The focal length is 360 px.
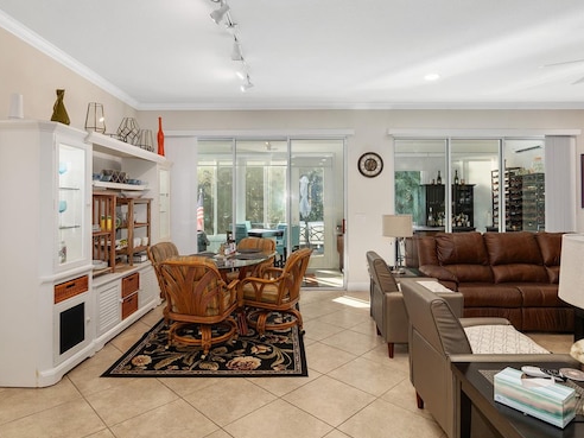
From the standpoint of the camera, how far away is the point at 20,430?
2.20 meters

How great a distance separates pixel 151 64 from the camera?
12.5 ft

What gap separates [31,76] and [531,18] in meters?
4.26

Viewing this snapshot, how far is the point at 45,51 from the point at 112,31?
77 centimetres

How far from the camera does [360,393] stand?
263 cm

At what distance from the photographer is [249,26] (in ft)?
9.78

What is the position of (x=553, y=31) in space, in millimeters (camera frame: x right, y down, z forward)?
(2264, -1627, 3065)

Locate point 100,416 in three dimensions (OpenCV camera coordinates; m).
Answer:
(-1.23, 1.26, 2.35)

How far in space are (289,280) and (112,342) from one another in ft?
6.08

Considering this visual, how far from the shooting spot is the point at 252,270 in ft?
13.4

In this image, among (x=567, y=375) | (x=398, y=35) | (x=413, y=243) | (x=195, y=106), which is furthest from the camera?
(x=195, y=106)

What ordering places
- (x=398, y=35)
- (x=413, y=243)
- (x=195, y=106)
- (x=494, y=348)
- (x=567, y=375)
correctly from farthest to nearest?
(x=195, y=106)
(x=413, y=243)
(x=398, y=35)
(x=494, y=348)
(x=567, y=375)

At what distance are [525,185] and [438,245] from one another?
2.32 m

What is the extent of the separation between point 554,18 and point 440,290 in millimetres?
2433

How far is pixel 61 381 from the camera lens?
9.16 ft

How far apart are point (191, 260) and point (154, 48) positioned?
210 centimetres

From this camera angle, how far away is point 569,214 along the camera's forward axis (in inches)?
214

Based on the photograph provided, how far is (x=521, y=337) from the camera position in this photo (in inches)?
94.6

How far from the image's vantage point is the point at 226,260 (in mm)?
3655

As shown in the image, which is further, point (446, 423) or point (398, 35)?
point (398, 35)

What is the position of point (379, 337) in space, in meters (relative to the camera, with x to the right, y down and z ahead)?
(0.88, 1.20, 3.70)

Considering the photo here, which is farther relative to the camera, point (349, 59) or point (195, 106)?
point (195, 106)

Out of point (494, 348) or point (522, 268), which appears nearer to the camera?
point (494, 348)
